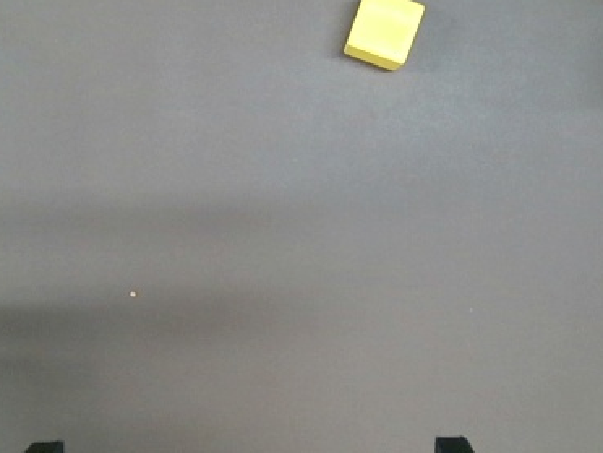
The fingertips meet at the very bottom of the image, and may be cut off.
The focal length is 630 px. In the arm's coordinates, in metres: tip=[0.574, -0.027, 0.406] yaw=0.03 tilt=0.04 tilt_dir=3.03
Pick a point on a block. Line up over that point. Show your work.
Block: pixel (386, 30)
Where the gripper would land: (294, 236)
Gap right in the picture ≈ 0.078 m
Gap up in the picture ≈ 0.175 m
Picture right, in the arm's axes = (cos(yaw), sin(yaw)) = (cos(0.03), sin(0.03)) = (1.000, 0.030)
Picture up, in the arm's axes = (-sin(yaw), cos(yaw)) = (-0.030, 1.000)
Move = gap right × picture right + gap up × picture up = 0.078 × (1.000, 0.030) + 0.175 × (-0.030, 1.000) = (0.073, 0.177) m
Target = tip + move = (0.574, -0.027) + (0.073, 0.177) = (0.647, 0.150) m
Length of the move = √(0.073² + 0.177²) = 0.191 m
Already lined up (within 0.02 m)? 0.191 ≥ 0.02, so no
